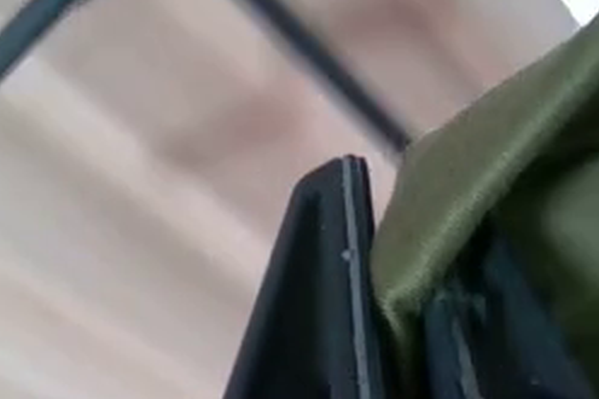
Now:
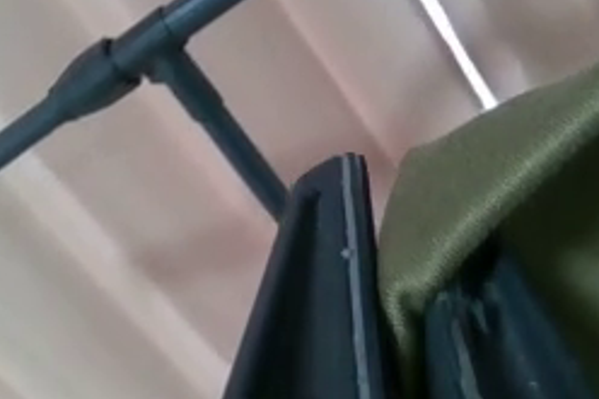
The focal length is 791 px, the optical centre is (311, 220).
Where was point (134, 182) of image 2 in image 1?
[145, 71]
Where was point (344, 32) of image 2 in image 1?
out of view
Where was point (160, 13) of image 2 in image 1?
out of view
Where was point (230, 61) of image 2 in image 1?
out of view
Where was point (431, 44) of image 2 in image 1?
out of view
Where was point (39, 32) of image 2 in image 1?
out of view
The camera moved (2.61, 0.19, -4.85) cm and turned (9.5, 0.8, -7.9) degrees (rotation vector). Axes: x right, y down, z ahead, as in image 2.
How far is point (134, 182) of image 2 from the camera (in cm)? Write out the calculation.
In image 1: (145, 71)
Lens distortion: small
Corrected for the turn = (145, 71) rotated by (-9.5, -0.8, 7.9) degrees = (150, 182)
Shift in x = 150 - 134 = 16 px
Pixels from centre = 150 - 311 = -161 px
Depth = (focal length * move right - pixels from centre * move ahead) / shift = (791 * 2.61 - (-161) * (-4.85)) / 16 = (2064.51 - 780.85) / 16 = 1283.66 / 16 = 80.2 cm
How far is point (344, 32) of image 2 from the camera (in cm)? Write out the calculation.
In image 1: out of view, so can't triangulate
Estimated depth: about 71.2 cm
